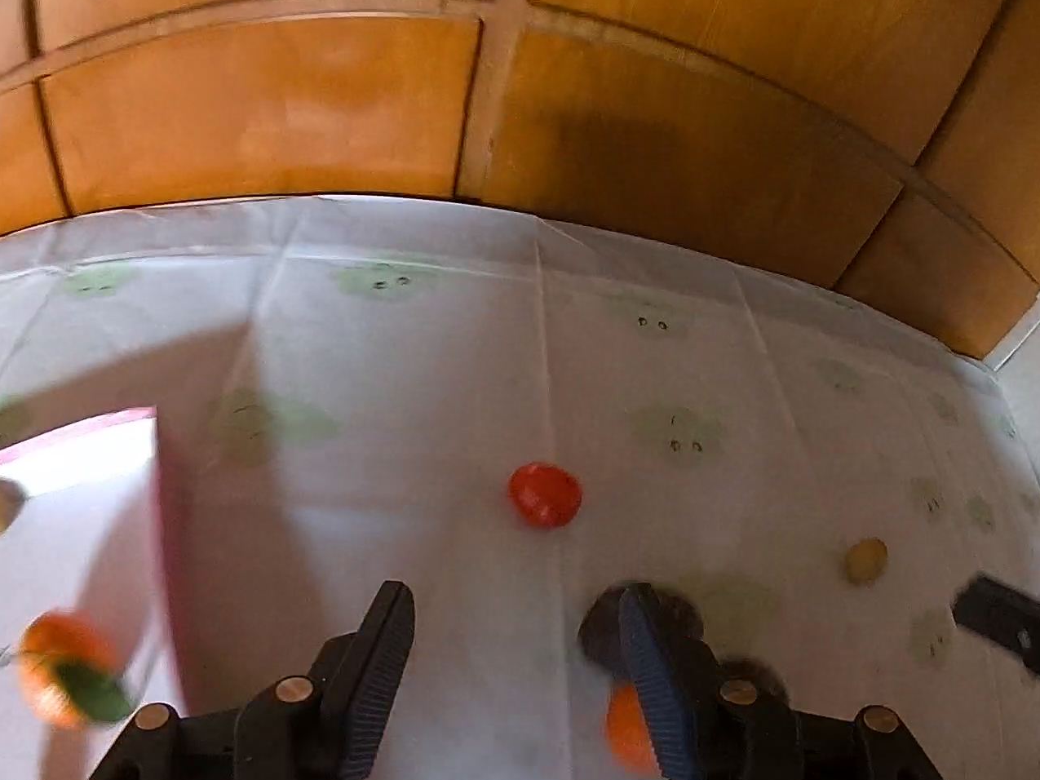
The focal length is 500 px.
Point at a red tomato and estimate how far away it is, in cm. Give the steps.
Pixel: (545, 494)
Edges: (510, 478), (577, 512)
Span in the image = √((577 − 510)² + (512 − 478)²) = 75 px
True span ≈ 3.0 cm
Depth = focal length × true span ÷ span in the image = 500 × 3.0 ÷ 75 = 20.0 cm
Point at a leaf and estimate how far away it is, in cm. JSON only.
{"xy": [119, 706], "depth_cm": 12.2}
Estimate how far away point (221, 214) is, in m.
0.283
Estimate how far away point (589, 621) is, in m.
0.179
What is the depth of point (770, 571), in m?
0.227
